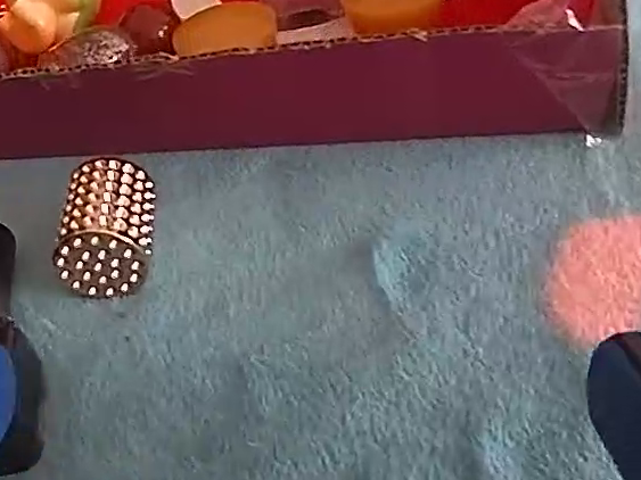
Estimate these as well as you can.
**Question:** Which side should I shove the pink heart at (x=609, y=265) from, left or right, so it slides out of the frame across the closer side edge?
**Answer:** left

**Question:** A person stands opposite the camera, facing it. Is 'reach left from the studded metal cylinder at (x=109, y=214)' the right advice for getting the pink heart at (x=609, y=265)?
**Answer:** yes

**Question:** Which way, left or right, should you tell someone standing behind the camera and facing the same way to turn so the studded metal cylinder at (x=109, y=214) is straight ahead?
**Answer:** left

